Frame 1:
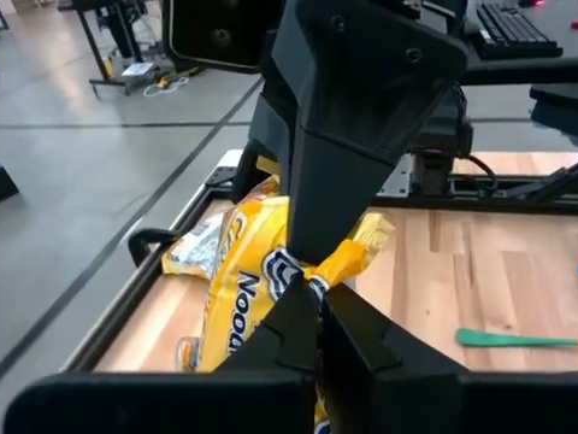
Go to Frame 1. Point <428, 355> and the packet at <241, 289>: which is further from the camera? packet at <241, 289>
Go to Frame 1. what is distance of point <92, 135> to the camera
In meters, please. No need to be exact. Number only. 3.7
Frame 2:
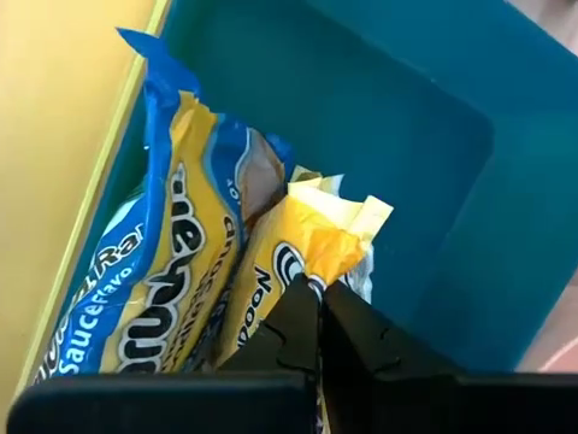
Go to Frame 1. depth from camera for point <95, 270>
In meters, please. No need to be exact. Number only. 2.1
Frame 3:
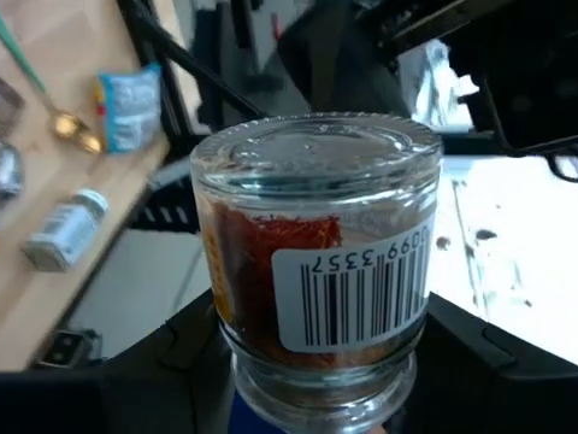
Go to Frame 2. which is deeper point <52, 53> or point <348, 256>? point <52, 53>
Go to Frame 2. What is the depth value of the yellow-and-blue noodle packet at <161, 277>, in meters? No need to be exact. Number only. 0.1
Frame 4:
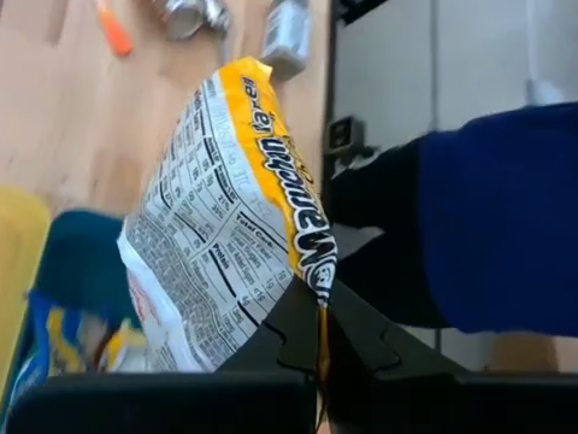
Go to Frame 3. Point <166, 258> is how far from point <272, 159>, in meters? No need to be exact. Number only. 2.5
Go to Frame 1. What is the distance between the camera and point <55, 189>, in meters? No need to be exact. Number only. 3.0
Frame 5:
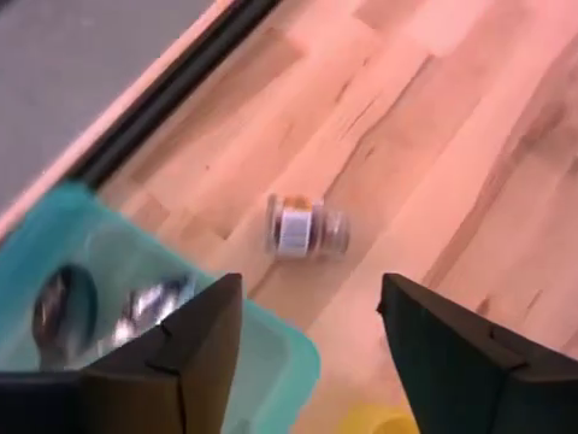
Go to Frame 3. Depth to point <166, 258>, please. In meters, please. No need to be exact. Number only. 2.4
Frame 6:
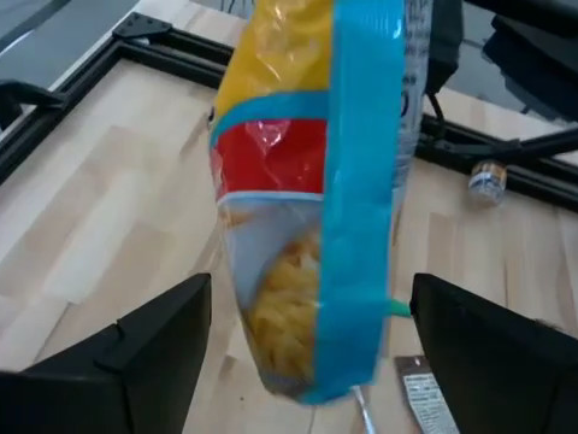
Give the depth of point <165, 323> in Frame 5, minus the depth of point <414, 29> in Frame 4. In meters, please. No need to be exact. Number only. -2.3
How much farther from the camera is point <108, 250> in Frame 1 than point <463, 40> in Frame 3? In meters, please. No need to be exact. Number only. 2.1
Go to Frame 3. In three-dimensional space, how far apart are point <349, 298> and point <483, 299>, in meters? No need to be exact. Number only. 2.7
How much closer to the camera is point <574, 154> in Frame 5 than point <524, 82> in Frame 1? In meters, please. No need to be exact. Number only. 0.6
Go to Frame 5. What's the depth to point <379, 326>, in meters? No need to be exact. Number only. 0.3
